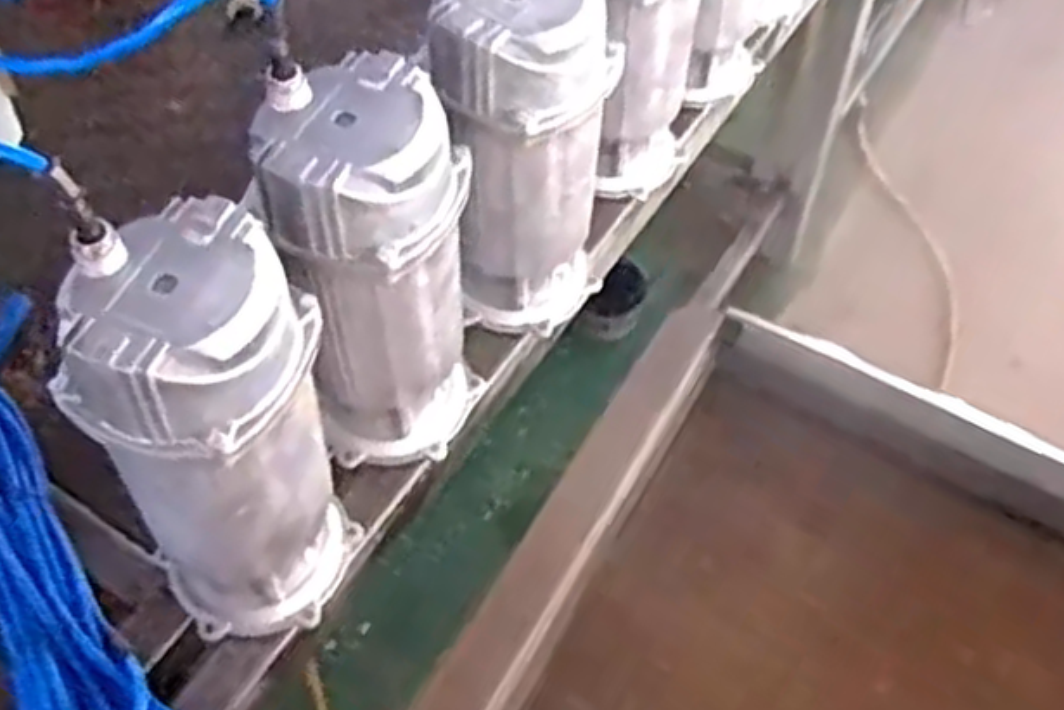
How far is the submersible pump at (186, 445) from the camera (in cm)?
69.5
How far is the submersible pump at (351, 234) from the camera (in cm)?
77.8
